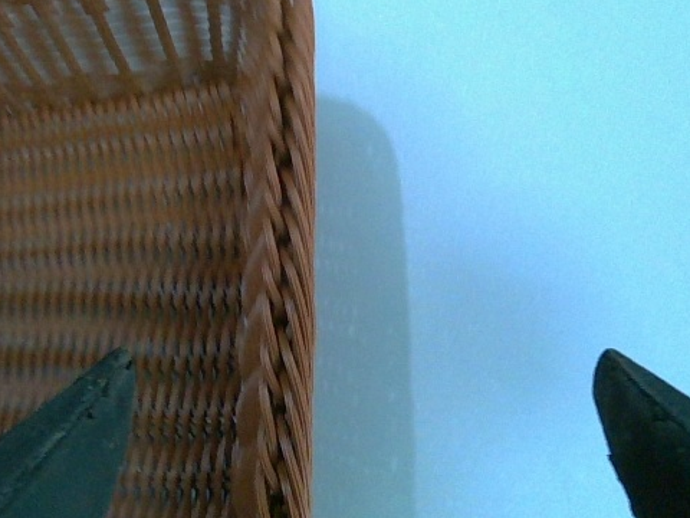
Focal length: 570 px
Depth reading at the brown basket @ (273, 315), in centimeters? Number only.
15.3

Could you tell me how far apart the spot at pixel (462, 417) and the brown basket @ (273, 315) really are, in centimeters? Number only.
8.9

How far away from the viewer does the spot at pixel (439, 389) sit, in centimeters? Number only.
20.9

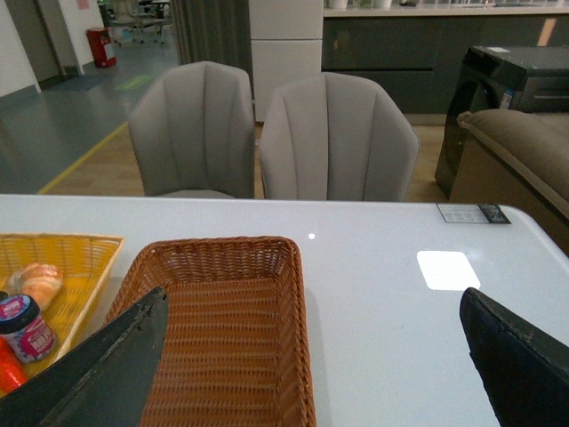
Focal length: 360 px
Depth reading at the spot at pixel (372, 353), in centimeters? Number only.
47.1

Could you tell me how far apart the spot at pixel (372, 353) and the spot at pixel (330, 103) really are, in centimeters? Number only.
75.8

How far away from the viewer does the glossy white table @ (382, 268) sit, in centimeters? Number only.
61.9

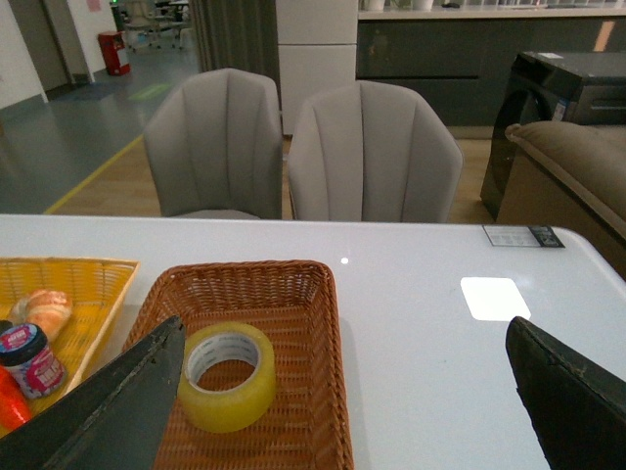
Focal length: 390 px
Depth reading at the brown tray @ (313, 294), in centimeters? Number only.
55.6

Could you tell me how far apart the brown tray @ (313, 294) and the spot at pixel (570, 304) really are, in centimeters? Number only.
41.3

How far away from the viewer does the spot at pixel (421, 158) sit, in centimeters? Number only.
105.1

